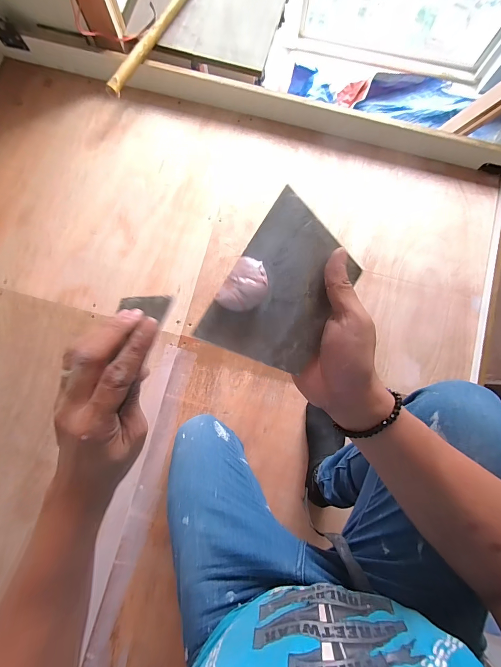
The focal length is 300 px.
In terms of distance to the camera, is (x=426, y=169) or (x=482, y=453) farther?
(x=426, y=169)

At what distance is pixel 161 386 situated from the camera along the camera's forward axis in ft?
2.586

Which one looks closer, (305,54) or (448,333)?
(448,333)

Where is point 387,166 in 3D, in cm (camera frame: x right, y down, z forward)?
(40.1, -48.9, 88.5)

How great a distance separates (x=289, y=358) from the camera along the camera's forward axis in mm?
266

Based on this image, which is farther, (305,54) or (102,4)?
(305,54)

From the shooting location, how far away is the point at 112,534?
0.735m

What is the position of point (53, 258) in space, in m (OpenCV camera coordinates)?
(-0.540, -0.206, 0.831)

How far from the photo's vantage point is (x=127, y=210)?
86.0 centimetres

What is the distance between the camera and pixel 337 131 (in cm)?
87.8

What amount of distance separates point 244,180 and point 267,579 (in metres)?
0.907

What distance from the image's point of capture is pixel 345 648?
269 millimetres

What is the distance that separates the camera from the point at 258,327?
0.841 feet

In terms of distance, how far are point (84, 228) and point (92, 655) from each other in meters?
1.045

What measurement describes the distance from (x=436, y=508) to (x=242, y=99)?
105.1cm

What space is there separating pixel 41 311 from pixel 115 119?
0.599 m

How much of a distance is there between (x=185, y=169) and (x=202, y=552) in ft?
3.042

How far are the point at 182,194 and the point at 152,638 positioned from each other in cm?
111.2

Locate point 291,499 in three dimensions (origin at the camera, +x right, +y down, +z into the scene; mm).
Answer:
(102, 414, 754)

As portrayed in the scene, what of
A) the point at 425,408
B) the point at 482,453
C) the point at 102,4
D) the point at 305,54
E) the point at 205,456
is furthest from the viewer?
the point at 305,54

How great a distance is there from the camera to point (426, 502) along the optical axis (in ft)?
0.907

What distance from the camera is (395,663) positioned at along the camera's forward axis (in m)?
0.235

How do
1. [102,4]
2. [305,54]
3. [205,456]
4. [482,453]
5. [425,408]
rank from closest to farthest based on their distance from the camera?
[482,453] < [425,408] < [205,456] < [102,4] < [305,54]
